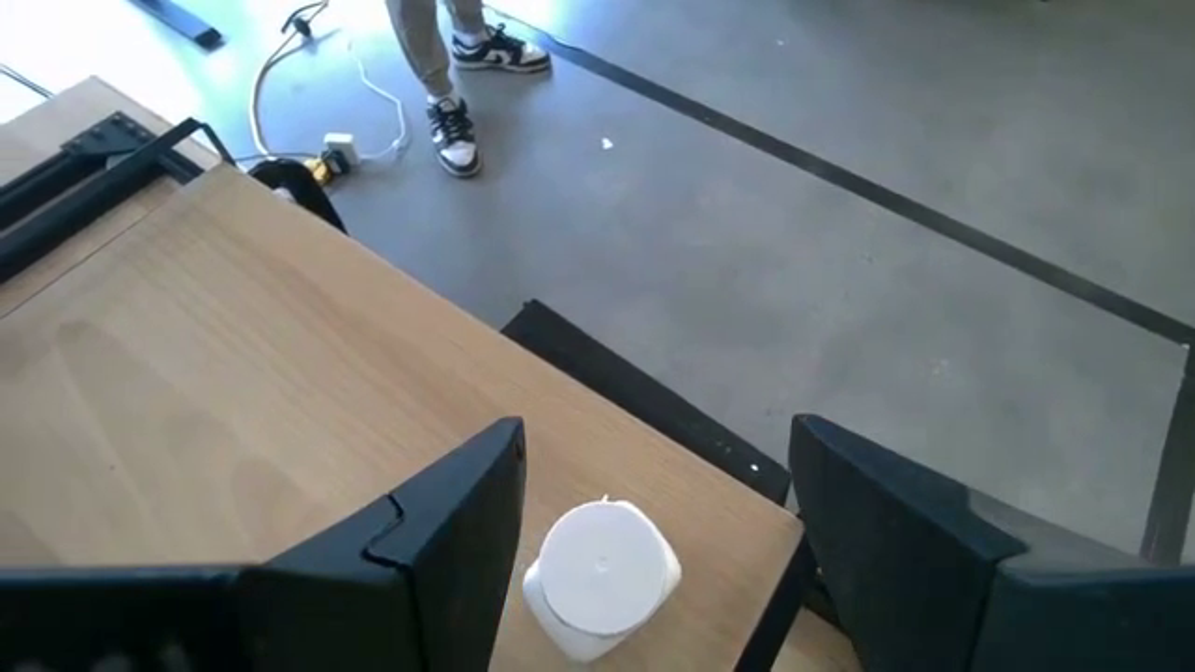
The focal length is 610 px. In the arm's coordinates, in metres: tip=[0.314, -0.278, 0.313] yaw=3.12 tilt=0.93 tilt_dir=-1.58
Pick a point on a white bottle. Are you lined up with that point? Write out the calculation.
White bottle: pixel (604, 575)
Spot straight below the gripper: (646, 554)
Gap right in the picture ≈ -0.013 m
Gap up in the picture ≈ -0.006 m
Picture right, in the arm's axes = (cos(yaw), sin(yaw)) = (cos(3.12), sin(3.12)) = (-1.000, 0.022)
Picture up, in the arm's axes = (-sin(yaw), cos(yaw)) = (-0.022, -1.000)
Move = gap right × picture right + gap up × picture up = -0.013 × (-1.000, 0.022) + (-0.006) × (-0.022, -1.000) = (0.013, 0.006) m
Target = tip + move = (0.314, -0.278) + (0.013, 0.006) = (0.327, -0.272) m
Distance to move = √(0.013² + 0.006²) = 0.014 m
Lined up (within 0.02 m)? 0.014 < 0.02, so yes
